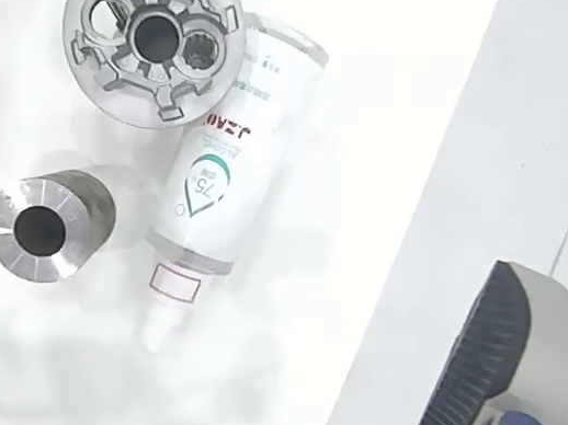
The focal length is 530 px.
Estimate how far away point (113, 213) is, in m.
0.233
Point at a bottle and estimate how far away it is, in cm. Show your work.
Pixel: (234, 163)
Edges: (178, 147), (269, 188)
Size in pixels = √((269 − 178)² + (188 − 147)²) = 100 px
Real size ≈ 3.9 cm
Depth = focal length × real size / size in pixels = 530 × 3.9 / 100 = 20.7 cm
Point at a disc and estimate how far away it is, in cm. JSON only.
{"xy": [157, 37], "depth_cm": 17.0}
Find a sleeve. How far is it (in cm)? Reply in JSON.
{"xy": [50, 220], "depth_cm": 19.5}
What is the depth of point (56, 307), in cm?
24.5
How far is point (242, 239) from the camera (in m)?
0.222
